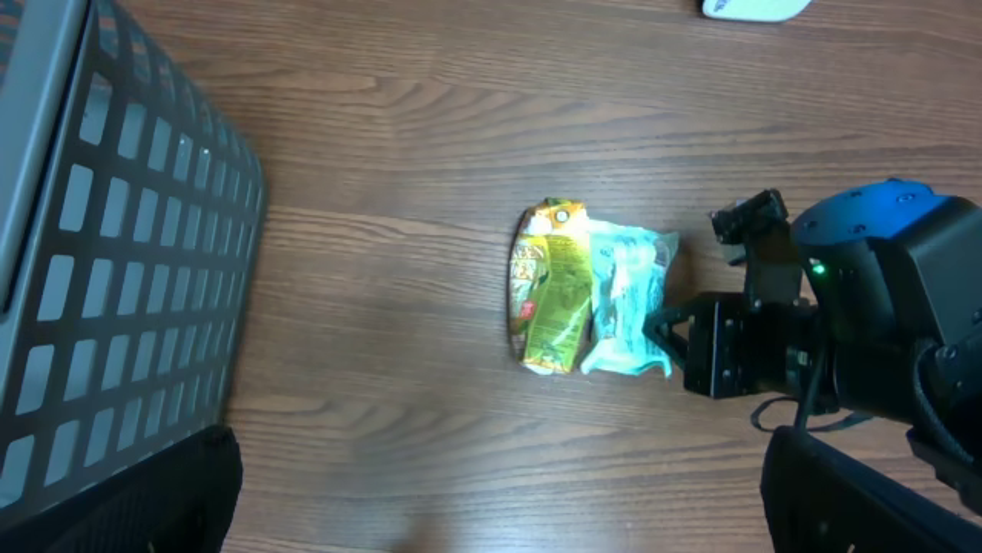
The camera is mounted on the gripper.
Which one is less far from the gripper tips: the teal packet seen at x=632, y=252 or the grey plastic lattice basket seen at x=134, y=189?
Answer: The grey plastic lattice basket.
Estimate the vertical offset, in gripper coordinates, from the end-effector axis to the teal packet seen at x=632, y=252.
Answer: Down 0.087 m.
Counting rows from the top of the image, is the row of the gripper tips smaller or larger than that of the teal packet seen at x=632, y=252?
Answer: Larger.
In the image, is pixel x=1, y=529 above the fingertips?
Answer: No.
